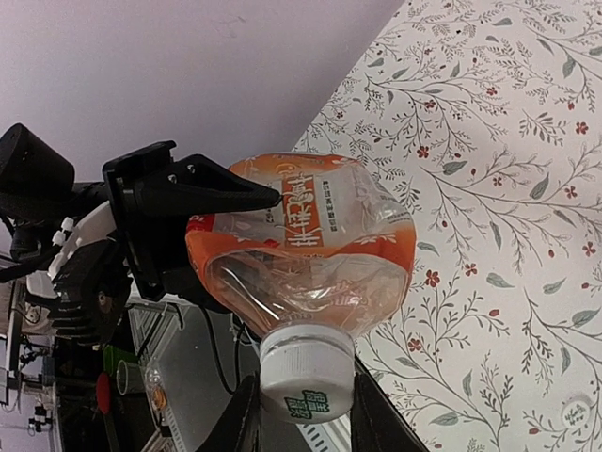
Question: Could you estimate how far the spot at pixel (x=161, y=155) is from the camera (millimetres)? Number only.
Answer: 195

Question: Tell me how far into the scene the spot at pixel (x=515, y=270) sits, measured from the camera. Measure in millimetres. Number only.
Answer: 273

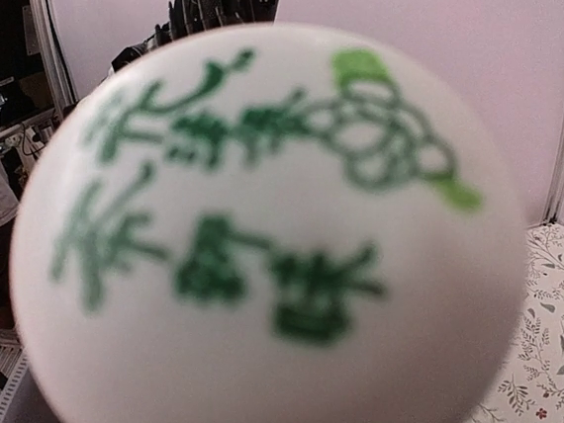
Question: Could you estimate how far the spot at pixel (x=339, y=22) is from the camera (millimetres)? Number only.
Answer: 485

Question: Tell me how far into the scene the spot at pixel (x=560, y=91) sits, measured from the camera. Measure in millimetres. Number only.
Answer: 512

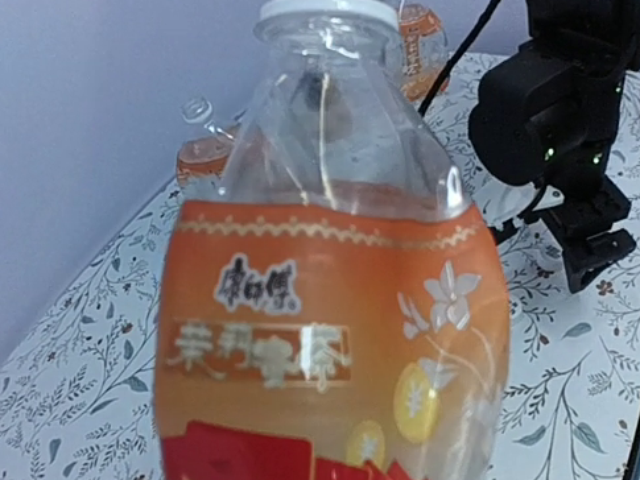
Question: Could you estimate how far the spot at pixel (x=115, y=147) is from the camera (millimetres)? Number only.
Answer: 647

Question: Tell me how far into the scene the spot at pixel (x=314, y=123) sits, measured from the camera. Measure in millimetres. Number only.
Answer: 71

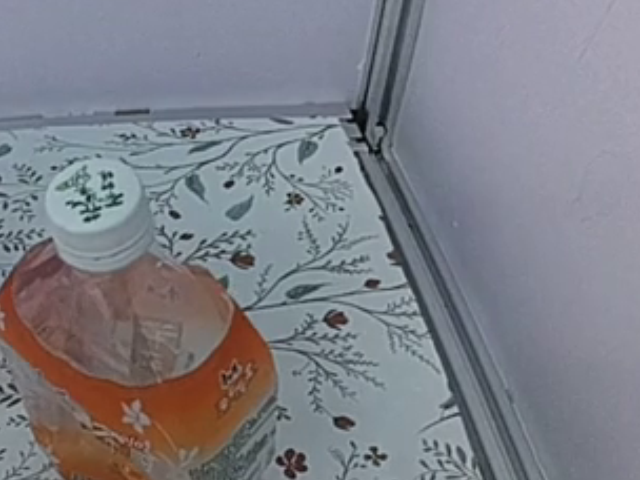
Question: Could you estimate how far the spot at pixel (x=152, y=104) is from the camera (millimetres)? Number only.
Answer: 601

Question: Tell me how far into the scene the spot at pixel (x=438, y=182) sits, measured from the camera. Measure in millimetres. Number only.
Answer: 563

